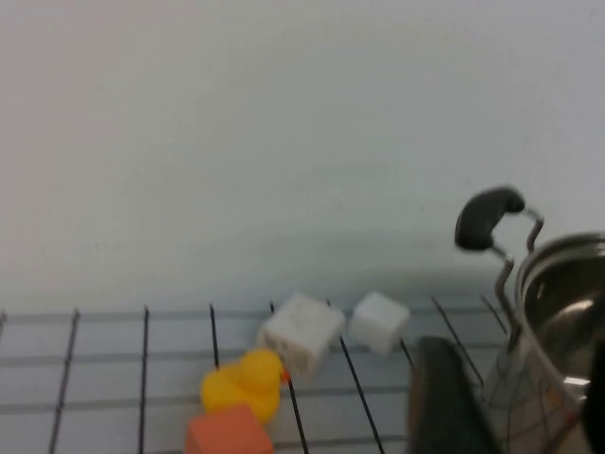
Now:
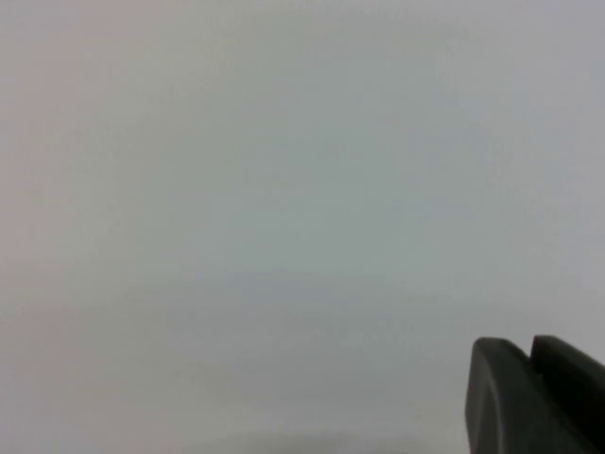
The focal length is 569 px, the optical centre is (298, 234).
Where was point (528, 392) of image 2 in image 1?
on the gripper
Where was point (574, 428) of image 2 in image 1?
on the gripper
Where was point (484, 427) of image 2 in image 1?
on the gripper
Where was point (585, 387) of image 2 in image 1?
on the gripper
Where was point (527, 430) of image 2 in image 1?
on the gripper
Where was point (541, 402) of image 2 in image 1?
on the gripper
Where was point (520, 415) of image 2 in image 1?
on the gripper
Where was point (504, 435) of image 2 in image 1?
on the gripper
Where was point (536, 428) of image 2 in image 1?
on the gripper
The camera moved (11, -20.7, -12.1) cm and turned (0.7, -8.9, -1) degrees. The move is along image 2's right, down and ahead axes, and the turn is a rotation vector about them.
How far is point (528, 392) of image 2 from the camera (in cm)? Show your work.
Match in image 1: it moves with the camera, so can't triangulate
Depth ≈ 8.8 cm
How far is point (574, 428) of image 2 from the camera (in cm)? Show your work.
Match in image 1: it moves with the camera, so can't triangulate
Depth ≈ 7.9 cm
